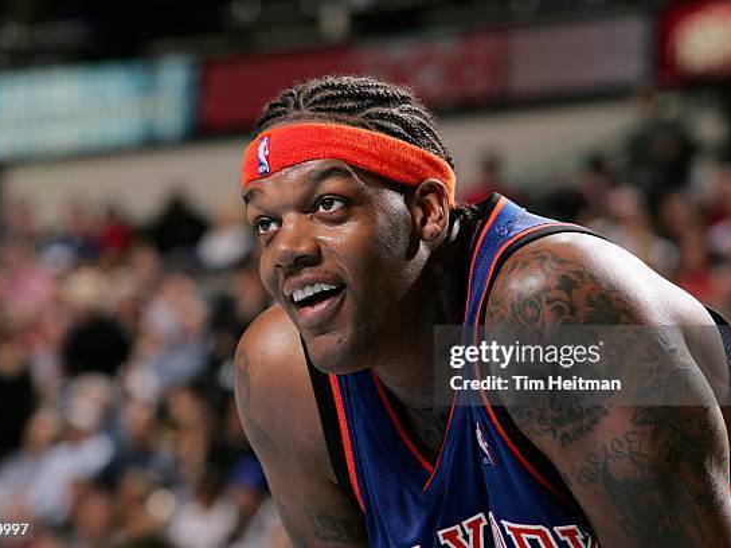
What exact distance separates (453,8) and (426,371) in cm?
778

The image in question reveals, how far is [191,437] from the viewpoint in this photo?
673 centimetres

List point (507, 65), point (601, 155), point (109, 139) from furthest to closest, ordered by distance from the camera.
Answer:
point (109, 139) → point (507, 65) → point (601, 155)

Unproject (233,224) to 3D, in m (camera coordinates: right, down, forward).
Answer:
(-0.95, -0.35, 9.19)

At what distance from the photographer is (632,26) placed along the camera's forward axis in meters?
8.77

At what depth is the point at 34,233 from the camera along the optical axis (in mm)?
11043

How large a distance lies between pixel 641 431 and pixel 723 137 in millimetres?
7267

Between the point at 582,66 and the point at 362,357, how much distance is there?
7115mm

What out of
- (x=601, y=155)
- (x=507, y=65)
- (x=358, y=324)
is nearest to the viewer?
(x=358, y=324)

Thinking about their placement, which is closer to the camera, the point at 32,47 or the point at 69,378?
the point at 69,378

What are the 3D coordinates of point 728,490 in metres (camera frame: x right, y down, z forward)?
(0.59, 0.35, 2.06)

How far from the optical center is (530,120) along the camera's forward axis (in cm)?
960

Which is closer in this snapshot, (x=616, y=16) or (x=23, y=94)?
(x=616, y=16)

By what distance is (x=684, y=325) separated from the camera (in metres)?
2.23

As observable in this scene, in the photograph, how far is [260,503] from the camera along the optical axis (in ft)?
19.3

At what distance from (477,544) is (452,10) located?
797 cm

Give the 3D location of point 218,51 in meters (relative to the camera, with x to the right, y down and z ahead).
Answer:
(-1.25, -1.89, 10.88)

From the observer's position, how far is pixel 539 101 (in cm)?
941

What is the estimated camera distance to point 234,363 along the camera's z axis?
282 centimetres

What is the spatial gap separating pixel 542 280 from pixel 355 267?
0.39 meters

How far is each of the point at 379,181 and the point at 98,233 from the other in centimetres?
839

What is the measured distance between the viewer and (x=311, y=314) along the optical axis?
91.6 inches
